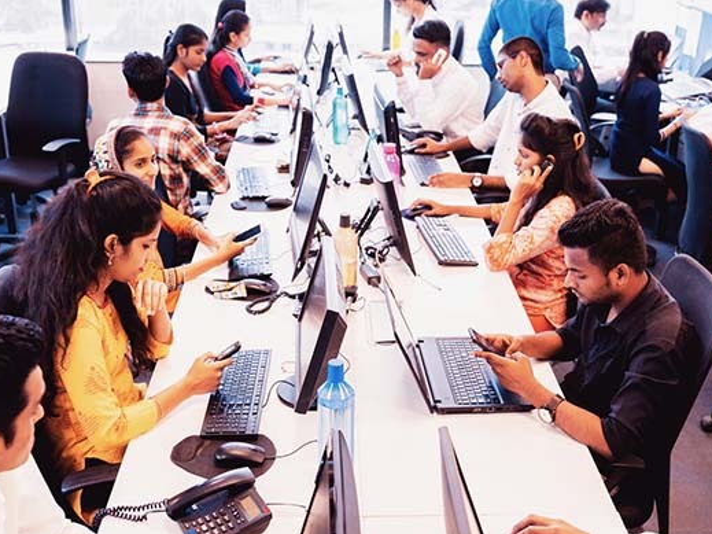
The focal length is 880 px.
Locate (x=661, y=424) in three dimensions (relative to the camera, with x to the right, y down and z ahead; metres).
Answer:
(0.75, 0.39, 2.15)

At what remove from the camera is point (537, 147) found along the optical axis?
312 cm

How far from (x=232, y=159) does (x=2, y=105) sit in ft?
6.32

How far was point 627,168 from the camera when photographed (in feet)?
16.4

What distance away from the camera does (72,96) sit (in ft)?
16.8

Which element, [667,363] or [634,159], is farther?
[634,159]

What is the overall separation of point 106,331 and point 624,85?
361cm

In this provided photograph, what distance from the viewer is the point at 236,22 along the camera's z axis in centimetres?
555

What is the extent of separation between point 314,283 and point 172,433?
1.69 ft

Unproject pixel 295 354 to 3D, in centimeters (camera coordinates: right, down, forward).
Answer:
(-18, 25, 253)

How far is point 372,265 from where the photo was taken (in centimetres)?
319

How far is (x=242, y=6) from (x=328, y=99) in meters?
1.41

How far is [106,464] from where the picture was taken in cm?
210

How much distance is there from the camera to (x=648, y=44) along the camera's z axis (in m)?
4.81

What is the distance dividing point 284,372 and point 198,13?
17.3 ft

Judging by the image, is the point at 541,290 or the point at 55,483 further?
the point at 541,290

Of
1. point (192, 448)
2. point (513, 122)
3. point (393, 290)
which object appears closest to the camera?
point (192, 448)

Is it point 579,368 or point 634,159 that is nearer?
point 579,368

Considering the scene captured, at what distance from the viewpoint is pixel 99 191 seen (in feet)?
7.21

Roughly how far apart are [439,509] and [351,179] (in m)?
2.55

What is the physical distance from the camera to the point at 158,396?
222 cm

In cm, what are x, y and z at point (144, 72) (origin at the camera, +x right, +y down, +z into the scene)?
(-96, -89, 399)

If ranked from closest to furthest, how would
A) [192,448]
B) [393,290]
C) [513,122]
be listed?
[192,448] → [393,290] → [513,122]
